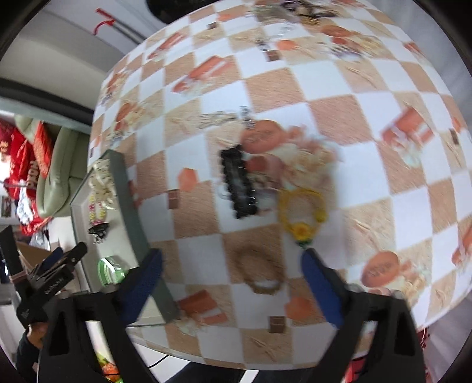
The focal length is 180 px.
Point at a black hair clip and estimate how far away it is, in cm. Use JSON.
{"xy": [241, 190], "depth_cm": 19.2}
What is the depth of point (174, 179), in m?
0.235
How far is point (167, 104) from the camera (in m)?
0.252
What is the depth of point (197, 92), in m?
0.232
